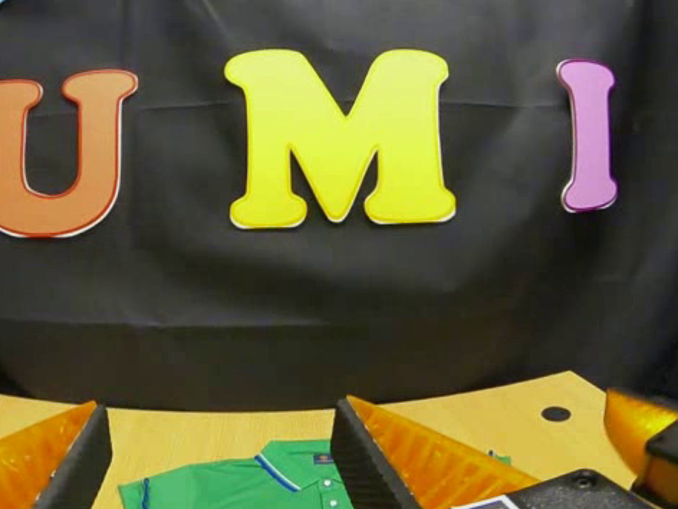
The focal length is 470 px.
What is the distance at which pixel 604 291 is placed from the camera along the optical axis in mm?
764

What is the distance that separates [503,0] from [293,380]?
2.705ft

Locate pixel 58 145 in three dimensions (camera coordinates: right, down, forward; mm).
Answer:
(-430, -192, 598)

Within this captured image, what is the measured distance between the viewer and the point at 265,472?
0.532 m

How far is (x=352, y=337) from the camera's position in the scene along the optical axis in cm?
70.4

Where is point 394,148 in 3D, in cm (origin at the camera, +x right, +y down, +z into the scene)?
(8.8, -17.8, 67.9)

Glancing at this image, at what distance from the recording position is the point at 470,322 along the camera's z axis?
73.8 cm

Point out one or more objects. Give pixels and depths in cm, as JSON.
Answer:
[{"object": "pale wooden table", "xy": [160, 437], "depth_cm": 60.7}]

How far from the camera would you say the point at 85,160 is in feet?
1.993

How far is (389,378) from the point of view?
0.733 metres

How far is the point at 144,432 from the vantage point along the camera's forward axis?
2.022ft

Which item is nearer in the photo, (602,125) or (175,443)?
(175,443)

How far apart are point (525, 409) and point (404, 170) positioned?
487 millimetres

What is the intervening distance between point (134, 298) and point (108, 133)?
0.294 metres

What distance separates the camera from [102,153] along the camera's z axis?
2.007 feet

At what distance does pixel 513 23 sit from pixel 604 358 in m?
0.714
